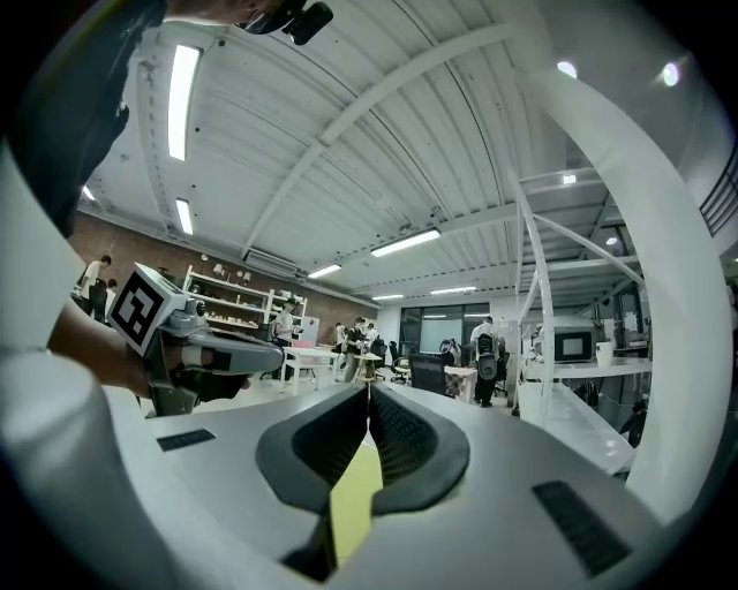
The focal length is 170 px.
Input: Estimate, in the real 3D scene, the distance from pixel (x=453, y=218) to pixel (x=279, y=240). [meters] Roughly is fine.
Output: ~3.31 m
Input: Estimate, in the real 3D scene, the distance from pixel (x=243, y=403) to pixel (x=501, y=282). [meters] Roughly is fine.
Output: ~5.86 m
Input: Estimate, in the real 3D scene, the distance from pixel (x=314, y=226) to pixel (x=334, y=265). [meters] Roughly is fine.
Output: ~0.97 m
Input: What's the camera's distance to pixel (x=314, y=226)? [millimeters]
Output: ~2850 mm
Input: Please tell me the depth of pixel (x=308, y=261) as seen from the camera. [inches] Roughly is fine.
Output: ~169 in
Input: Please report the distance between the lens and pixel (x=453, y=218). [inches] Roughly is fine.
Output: ~89 in
